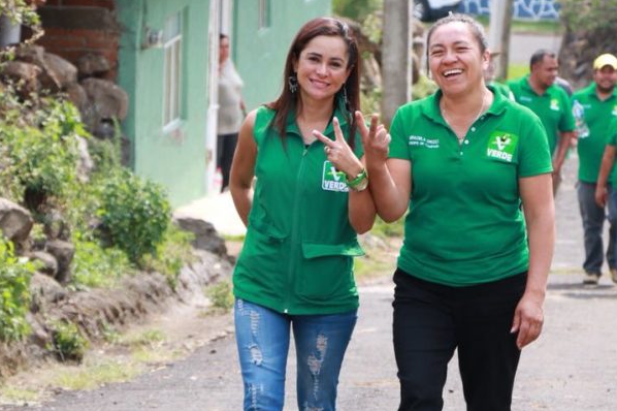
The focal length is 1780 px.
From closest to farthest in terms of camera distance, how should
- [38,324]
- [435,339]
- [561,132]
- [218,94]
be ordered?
[435,339] → [38,324] → [561,132] → [218,94]

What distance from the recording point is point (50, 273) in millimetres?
11858

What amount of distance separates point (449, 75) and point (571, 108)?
9.05 metres

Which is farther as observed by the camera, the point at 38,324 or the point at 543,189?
the point at 38,324

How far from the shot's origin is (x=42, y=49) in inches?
593

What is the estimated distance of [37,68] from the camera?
1446 cm

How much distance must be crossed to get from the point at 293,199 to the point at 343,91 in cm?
45

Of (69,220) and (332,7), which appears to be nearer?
(69,220)

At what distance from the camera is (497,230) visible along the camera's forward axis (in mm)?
5730

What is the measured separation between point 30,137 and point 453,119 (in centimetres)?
714

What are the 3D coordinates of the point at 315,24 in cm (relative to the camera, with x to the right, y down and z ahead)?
(2, -61, 600)

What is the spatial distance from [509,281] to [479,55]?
743 millimetres

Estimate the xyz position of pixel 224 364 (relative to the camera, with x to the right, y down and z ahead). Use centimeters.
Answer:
(-54, 101, 1139)

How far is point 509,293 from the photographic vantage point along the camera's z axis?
5739mm

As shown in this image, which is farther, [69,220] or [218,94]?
[218,94]

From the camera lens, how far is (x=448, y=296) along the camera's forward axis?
574cm

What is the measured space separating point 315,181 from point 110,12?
10534 millimetres

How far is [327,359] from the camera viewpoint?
19.5 feet

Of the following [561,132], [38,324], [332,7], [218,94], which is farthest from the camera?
[332,7]

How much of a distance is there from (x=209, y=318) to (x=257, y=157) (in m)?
7.69

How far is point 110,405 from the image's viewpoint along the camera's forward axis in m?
9.66

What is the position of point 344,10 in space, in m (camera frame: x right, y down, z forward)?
(0.59, -3.25, 29.68)

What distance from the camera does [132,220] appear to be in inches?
543
